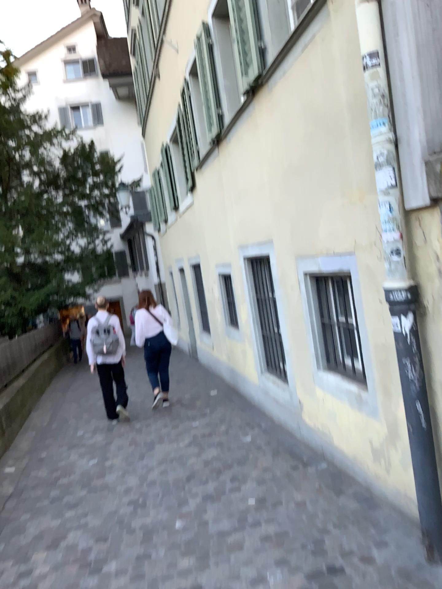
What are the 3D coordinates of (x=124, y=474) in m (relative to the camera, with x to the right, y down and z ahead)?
(-0.86, 1.67, 4.43)

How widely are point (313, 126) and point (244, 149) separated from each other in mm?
1645

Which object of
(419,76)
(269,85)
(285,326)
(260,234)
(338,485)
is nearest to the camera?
(419,76)

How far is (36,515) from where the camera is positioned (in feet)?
12.8

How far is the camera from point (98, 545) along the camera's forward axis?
3186 mm

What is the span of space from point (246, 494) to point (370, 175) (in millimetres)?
2328

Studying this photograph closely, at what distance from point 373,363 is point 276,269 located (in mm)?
1645

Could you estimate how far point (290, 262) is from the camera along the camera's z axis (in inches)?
159

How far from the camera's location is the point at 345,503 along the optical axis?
10.1 ft

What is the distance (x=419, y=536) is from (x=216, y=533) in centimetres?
118

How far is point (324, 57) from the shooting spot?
2.89m

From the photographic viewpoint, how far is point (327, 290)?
3654 mm

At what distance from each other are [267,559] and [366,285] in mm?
1607

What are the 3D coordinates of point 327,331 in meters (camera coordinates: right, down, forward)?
(0.82, 0.33, 3.80)

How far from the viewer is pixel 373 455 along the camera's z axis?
3.13 metres

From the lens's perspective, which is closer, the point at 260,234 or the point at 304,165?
the point at 304,165

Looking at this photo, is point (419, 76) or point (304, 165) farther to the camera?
point (304, 165)

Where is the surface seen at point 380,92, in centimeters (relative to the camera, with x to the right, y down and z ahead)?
(73, -90, 227)

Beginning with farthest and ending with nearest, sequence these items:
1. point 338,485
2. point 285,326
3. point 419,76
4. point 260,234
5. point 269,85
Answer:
1. point 260,234
2. point 285,326
3. point 269,85
4. point 338,485
5. point 419,76

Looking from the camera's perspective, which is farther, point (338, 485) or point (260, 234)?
point (260, 234)

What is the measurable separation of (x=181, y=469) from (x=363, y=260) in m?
2.50

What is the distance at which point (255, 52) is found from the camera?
396 centimetres

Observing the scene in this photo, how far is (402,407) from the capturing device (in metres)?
2.43
